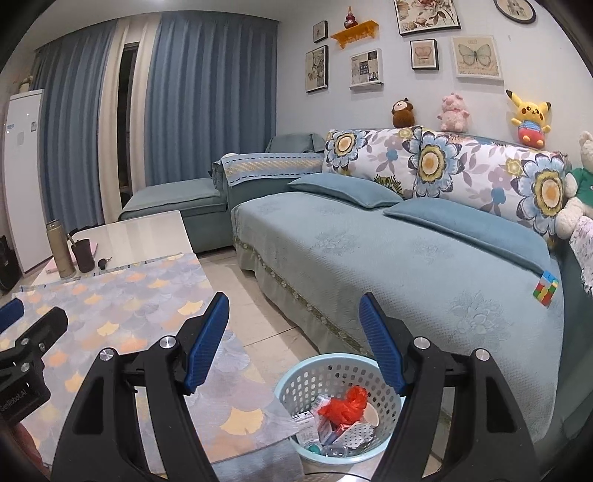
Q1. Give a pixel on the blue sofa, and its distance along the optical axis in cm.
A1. x=370, y=251, 59.4 cm

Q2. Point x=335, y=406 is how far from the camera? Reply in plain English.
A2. Approximately 41.3 cm.

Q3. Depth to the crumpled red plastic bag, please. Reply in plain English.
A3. Estimated at 40.2 cm.

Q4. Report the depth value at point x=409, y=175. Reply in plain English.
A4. Point x=409, y=175 sits about 94.4 cm away.

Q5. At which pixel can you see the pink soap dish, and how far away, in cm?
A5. There isn't a pink soap dish in this view.

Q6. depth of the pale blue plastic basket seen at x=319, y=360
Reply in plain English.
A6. Close to 46.3 cm.

